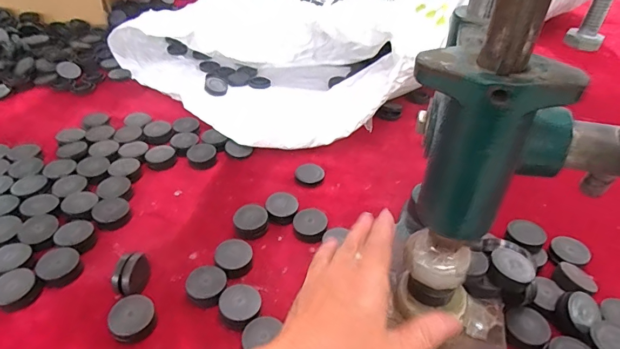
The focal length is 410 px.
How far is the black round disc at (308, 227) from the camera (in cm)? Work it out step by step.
Edges: (292, 224), (327, 224)
Actual span ≈ 3.5 cm
Span in pixels = 327 − 292 = 35 px
Distance = focal length × actual span ÷ span in pixels = 410 × 3.5 ÷ 35 = 41.0 cm
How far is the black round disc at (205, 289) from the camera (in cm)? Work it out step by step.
Edges: (206, 265), (206, 308)
Actual span ≈ 3.6 cm
Span in pixels = 308 − 265 = 43 px
Distance = focal length × actual span ÷ span in pixels = 410 × 3.6 ÷ 43 = 34.3 cm
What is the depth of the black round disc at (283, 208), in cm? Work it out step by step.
Edges: (264, 206), (298, 206)
Actual span ≈ 3.5 cm
Span in pixels = 298 − 264 = 34 px
Distance = focal length × actual span ÷ span in pixels = 410 × 3.5 ÷ 34 = 42.2 cm
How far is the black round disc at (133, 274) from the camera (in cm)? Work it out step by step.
Edges: (130, 253), (130, 295)
Actual span ≈ 3.4 cm
Span in pixels = 295 − 253 = 42 px
Distance = focal length × actual span ÷ span in pixels = 410 × 3.4 ÷ 42 = 33.2 cm
